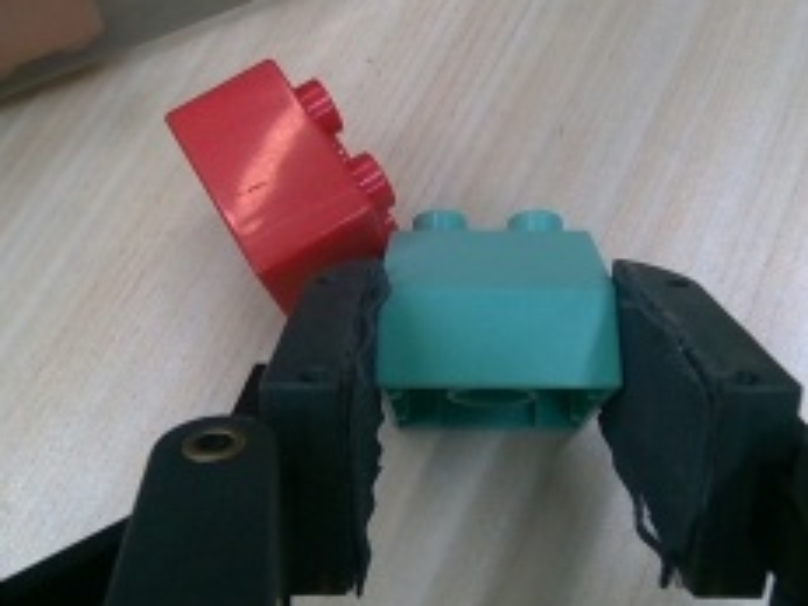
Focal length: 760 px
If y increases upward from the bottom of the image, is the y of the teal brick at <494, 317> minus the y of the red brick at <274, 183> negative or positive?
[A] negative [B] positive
[A] negative
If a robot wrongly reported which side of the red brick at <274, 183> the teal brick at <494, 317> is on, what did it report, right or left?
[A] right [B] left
[B] left
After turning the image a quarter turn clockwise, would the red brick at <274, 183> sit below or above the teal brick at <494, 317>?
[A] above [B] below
[A] above
